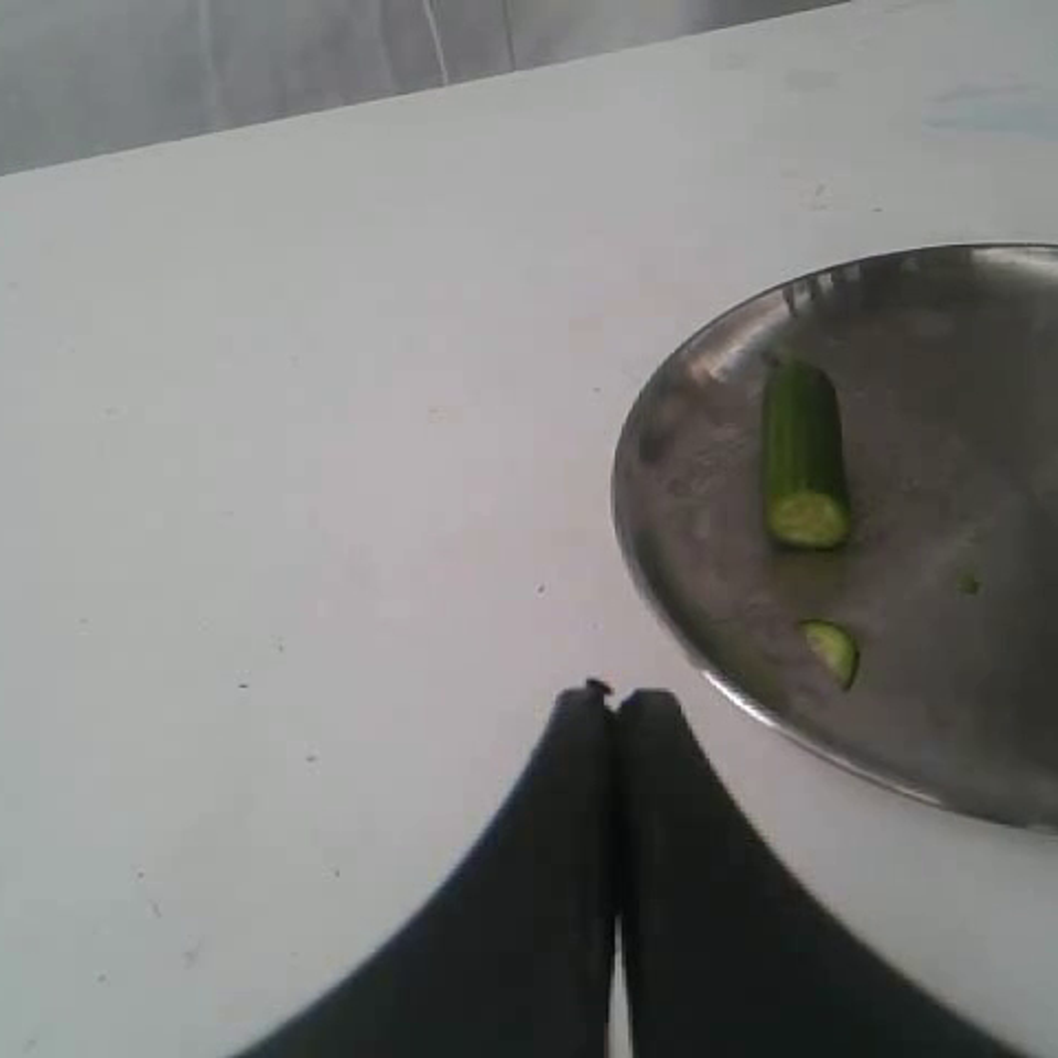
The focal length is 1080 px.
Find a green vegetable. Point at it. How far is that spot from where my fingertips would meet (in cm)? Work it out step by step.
Where the fingertips would meet: at (615, 768), depth ≈ 12.0 cm
Green vegetable: at (807, 501), depth ≈ 32.1 cm
Forward = object depth − fingertip depth = 32.1 − 12.0 = 20.1 cm
Right of the fingertips ≈ 6.0 cm
Down from the fingertips ≈ -2.5 cm
Distance = √(forward² + right² + down²) = √(20.1² + 6.0² + (-2.5)²) = 21.1 cm
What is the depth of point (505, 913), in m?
0.075
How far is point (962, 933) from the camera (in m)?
0.236
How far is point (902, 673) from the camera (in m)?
0.292
